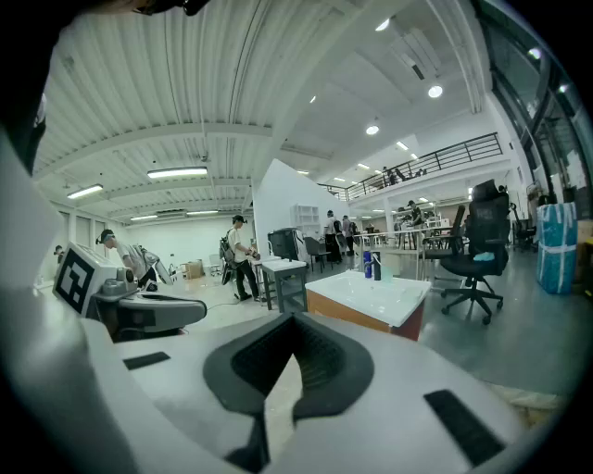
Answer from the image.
- how far the spot at (358, 117) from the blue bottle seen at (367, 265)
Use m.
- Somewhere around 6.18 metres.
- Is the camera closer to the blue bottle seen at (367, 265) than to the spot at (213, 270)? True or false?
- true
- Depth ordering question: the spot at (420, 287) in front of the spot at (358, 117) relative to the camera? True or false?
- true
- Taking the spot at (264, 180) as the closer one, how much farther is the spot at (287, 148) in m?
- Something like 2.40 metres.
